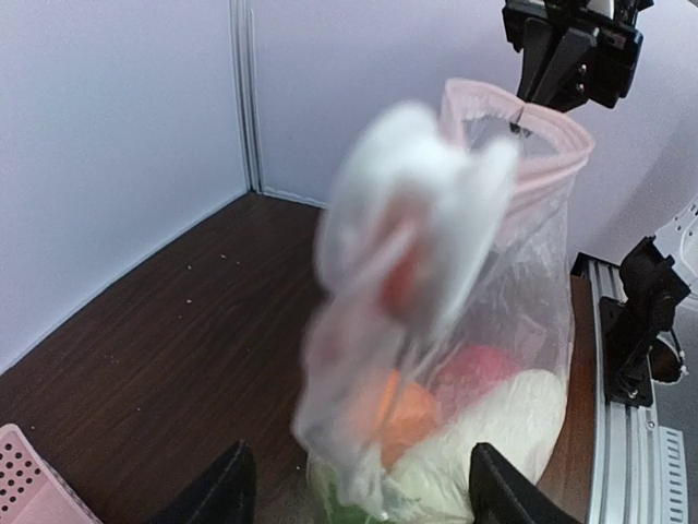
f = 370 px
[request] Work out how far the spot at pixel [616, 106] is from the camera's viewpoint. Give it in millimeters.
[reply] 422 mm.
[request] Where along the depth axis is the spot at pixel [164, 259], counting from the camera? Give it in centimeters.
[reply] Close to 56.8 cm.
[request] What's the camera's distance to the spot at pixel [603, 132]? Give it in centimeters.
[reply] I'd say 45.6 cm.
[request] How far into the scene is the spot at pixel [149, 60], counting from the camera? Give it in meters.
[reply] The spot at pixel [149, 60] sits about 0.477 m away.
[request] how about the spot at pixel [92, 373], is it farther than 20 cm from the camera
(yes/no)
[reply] Yes.
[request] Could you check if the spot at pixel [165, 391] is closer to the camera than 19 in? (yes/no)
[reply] Yes.
